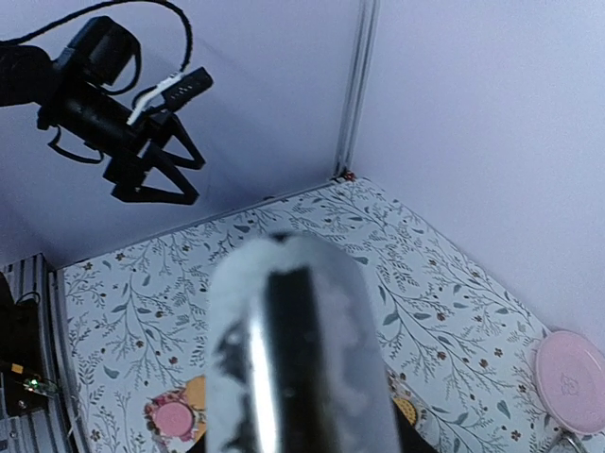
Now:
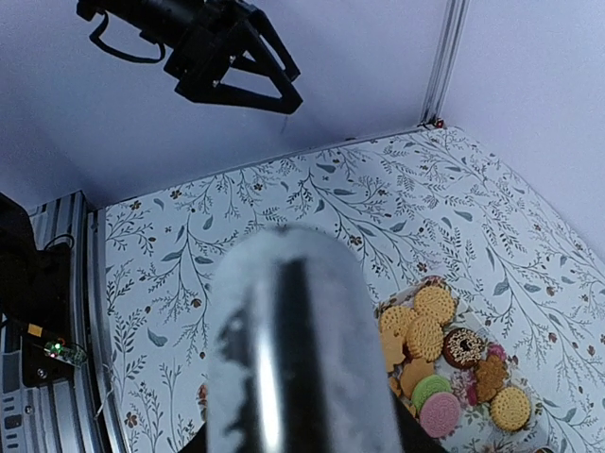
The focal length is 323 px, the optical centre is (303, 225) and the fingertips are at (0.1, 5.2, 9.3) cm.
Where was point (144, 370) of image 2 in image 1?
[103, 397]
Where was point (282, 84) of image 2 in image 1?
[184, 184]
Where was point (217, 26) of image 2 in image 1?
[139, 141]
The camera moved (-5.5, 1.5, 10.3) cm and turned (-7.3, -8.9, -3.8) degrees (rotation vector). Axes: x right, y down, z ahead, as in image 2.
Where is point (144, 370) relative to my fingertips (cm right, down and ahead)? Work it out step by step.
In image 1: (103, 397)
Lens distortion: too large to triangulate
Depth by eye: about 27.2 cm
Right of the camera: about -15.9 cm
Down from the camera: about 14.5 cm
Offset = (right, down, depth) - fingertips = (-15.9, 14.5, 27.2) - (0.1, 5.2, 9.3) = (-16.0, 9.3, 17.9) cm
Between the fingers? no
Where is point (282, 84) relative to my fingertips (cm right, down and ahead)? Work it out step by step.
In image 1: (184, 184)
Lens distortion: too large to triangulate
Depth by eye: about 21.3 cm
Right of the camera: about -1.5 cm
Down from the camera: about -10.0 cm
Offset = (right, down, depth) - fingertips = (-1.5, -10.0, 21.3) - (0.1, 5.2, 9.3) = (-1.6, -15.2, 12.0) cm
Between the fingers? no
